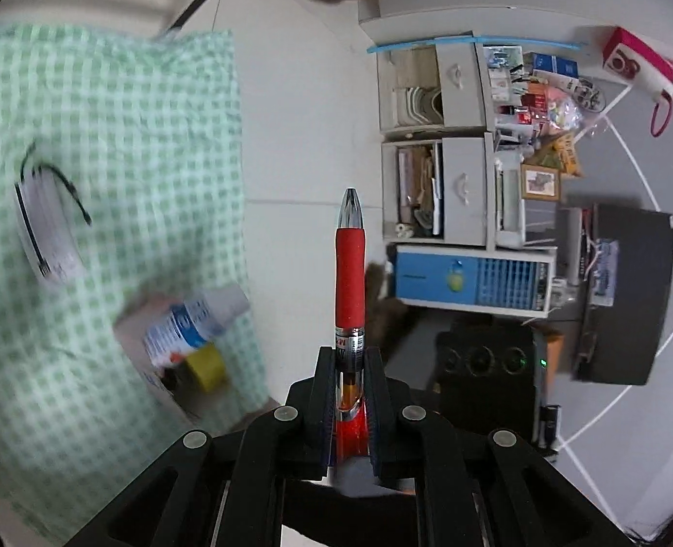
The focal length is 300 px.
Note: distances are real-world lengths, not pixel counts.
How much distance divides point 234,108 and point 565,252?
1.310 metres

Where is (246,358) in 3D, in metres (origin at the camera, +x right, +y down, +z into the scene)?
(-0.167, 0.156, 0.528)

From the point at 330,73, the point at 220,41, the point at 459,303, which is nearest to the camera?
the point at 220,41

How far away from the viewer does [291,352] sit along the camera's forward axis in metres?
0.724

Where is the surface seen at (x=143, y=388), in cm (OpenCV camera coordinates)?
(-28.7, 16.8, 35.6)

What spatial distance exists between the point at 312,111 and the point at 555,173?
97.6cm

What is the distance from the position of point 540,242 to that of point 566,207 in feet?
0.705

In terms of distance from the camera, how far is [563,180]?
1002mm

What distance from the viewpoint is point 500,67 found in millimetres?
857

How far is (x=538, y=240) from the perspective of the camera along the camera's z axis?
1.073 m

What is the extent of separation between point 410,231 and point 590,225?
826 mm

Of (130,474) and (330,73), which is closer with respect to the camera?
(130,474)

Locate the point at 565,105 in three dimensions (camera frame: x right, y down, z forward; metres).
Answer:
(0.981, -0.738, 0.869)

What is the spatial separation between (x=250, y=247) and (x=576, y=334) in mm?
1354

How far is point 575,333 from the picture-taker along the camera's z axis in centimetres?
102.0

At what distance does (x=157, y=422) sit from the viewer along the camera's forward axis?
371 millimetres

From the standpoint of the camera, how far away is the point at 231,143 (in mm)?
465

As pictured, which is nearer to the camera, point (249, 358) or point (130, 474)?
point (130, 474)

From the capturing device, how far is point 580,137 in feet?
3.016

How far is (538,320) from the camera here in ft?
3.631

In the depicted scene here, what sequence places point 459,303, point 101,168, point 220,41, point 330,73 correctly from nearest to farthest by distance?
1. point 101,168
2. point 220,41
3. point 330,73
4. point 459,303

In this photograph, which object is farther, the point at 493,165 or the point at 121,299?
the point at 493,165

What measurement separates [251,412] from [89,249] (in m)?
0.409
